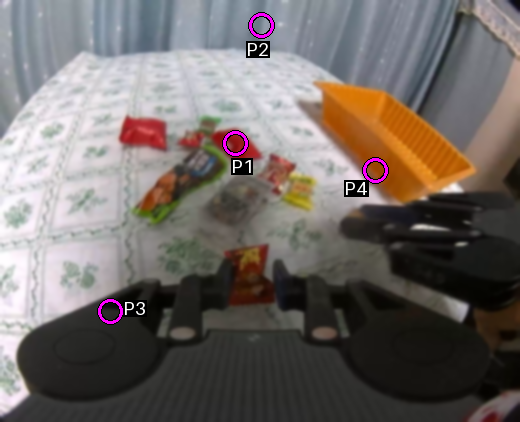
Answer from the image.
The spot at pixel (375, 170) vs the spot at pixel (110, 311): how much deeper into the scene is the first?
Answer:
258 millimetres
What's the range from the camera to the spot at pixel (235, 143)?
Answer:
285 millimetres
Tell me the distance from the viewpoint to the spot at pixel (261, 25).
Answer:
693 millimetres
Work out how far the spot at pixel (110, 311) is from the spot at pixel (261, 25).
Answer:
927 millimetres
